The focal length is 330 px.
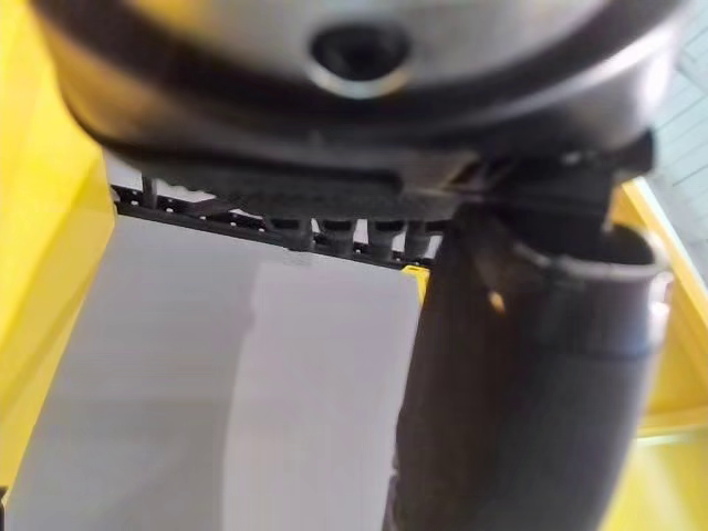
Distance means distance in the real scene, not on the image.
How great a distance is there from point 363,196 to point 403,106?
0.02 meters

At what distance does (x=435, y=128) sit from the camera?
48 millimetres

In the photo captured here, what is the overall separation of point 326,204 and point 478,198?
0.03 metres

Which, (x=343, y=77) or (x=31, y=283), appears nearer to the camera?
(x=343, y=77)

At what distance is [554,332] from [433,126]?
0.03 m

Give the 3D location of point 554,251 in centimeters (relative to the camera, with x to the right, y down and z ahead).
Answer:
(2.6, -0.5, 4.6)

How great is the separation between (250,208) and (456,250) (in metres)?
0.05

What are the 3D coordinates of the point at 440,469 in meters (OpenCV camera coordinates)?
(0.014, 0.034, 0.062)

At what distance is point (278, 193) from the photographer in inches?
2.52

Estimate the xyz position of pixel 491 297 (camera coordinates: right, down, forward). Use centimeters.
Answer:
(1.9, 0.2, 5.0)

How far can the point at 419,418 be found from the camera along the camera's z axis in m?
0.07

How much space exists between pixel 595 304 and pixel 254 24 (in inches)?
2.17

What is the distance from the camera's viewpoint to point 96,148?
1.467 feet

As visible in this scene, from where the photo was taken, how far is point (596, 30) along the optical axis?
0.04 metres

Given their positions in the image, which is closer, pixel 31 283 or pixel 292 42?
pixel 292 42

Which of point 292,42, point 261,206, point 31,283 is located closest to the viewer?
point 292,42

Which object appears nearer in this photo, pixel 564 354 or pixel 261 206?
pixel 564 354

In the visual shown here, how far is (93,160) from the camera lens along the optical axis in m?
0.45

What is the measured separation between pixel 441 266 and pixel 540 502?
0.130 ft

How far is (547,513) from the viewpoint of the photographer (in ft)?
0.16

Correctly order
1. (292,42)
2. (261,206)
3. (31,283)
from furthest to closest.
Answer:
(31,283) > (261,206) > (292,42)

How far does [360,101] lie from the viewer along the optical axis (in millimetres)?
47

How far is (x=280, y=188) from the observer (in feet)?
0.20
